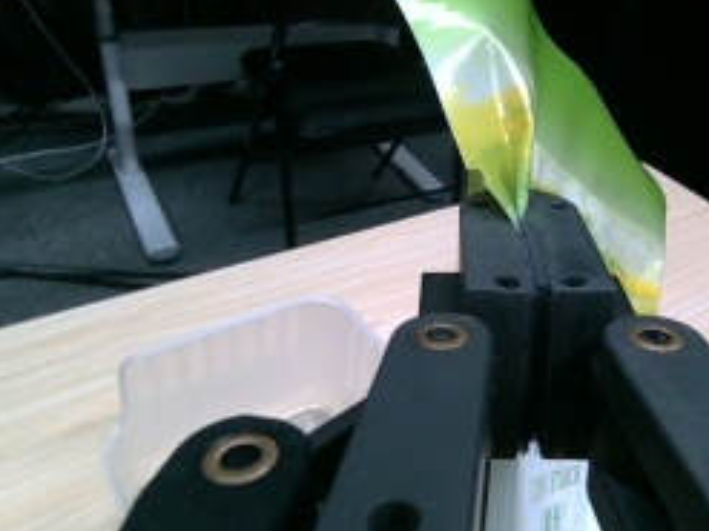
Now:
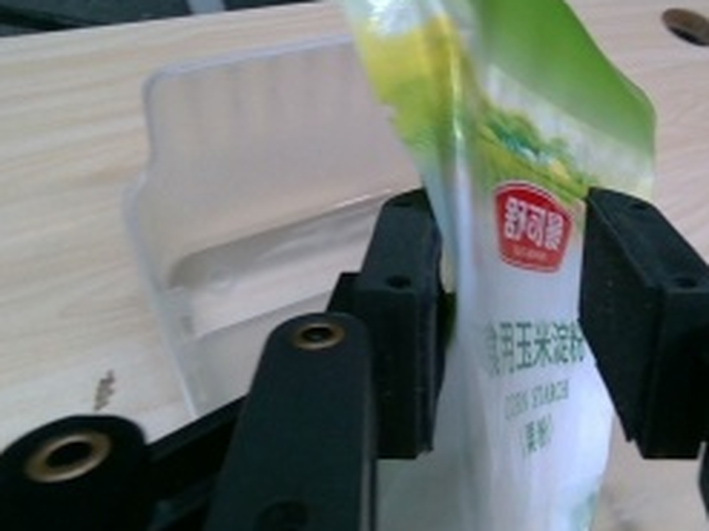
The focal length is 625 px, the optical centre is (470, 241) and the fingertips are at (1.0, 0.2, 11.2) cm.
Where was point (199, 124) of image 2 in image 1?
[158, 386]
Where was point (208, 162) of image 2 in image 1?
[165, 410]
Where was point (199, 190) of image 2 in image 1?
[158, 431]
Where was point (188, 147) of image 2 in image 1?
[150, 402]
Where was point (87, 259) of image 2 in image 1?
[71, 497]
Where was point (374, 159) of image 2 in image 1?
[291, 385]
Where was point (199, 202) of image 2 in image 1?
[158, 440]
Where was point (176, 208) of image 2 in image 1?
[140, 448]
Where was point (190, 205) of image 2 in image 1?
[152, 443]
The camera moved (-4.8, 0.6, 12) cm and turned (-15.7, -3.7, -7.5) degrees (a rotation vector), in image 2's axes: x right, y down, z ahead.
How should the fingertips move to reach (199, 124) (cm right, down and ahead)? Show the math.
In image 1: (158, 386)
Lens distortion: small
With the camera's turn undone = (158, 386) rotated by (15.7, 3.7, 7.5) degrees = (207, 174)
Shift in y = 174 - 124 = 50 px
Pixels from centre = 174 - 241 = -67 px
Depth = (focal length · move down - pixels from centre · move ahead) / shift = (625 · 0.6 - (-67) · 12) / 50 = (375 - (-804)) / 50 = 1179 / 50 = 23.6 cm
Right of the camera = (x - centre x) · depth / focal length = (199 - 470) · 23.6 / 625 = -10.2 cm
Down from the camera = (y - centre y) · depth / focal length = (124 - 241) · 23.6 / 625 = -4.4 cm
From the fingertips = (right, down, depth) - fingertips = (-10.2, -4.4, 23.6) - (1.0, 0.2, 11.2) = (-11.2, -4.6, 12.4) cm
Between the fingers? no
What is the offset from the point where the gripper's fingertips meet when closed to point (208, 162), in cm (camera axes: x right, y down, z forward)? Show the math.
In image 1: (165, 410)
Lens distortion: small
With the camera's turn undone = (165, 410) rotated by (15.7, 3.7, 7.5) degrees = (213, 197)
Shift in y = 197 - 162 = 35 px
Pixels from centre = 197 - 241 = -44 px
Depth = (focal length · move down - pixels from centre · move ahead) / shift = (625 · 0.6 - (-44) · 12) / 35 = (375 - (-528)) / 35 = 903 / 35 = 25.8 cm
Right of the camera = (x - centre x) · depth / focal length = (208 - 470) · 25.8 / 625 = -10.8 cm
Down from the camera = (y - centre y) · depth / focal length = (162 - 241) · 25.8 / 625 = -3.3 cm
From the fingertips = (right, down, depth) - fingertips = (-10.8, -3.3, 25.8) - (1.0, 0.2, 11.2) = (-11.8, -3.5, 14.6) cm
Between the fingers? no
